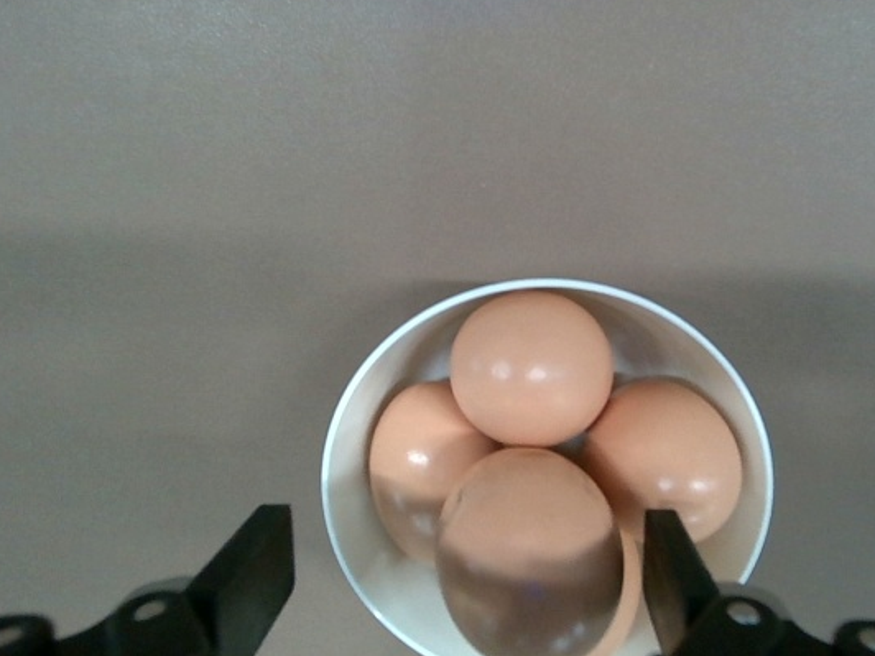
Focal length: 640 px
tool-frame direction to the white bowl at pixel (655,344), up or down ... Up
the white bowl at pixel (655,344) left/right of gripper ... Right
